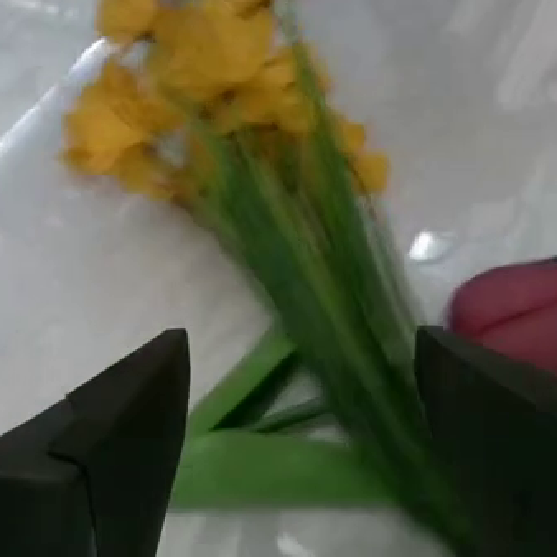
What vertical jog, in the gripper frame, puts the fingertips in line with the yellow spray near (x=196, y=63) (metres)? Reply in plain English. For the arm to point straight at the yellow spray near (x=196, y=63), its up/down shift in the end effector's frame is 0.058m up.
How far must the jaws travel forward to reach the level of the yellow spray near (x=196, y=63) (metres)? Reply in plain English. Measured along the approach axis, the fingertips are short of the yellow spray near (x=196, y=63) by 0.076m.
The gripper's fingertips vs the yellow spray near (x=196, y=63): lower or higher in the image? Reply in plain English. In the image, the gripper's fingertips appear lower than the yellow spray near (x=196, y=63).
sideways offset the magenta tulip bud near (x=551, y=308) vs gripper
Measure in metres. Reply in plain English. The left/right gap between the gripper fingers and the magenta tulip bud near (x=551, y=308) measures 0.060m right.
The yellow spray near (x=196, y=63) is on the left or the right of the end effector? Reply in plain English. Relative to the end effector, the yellow spray near (x=196, y=63) falls on the left.
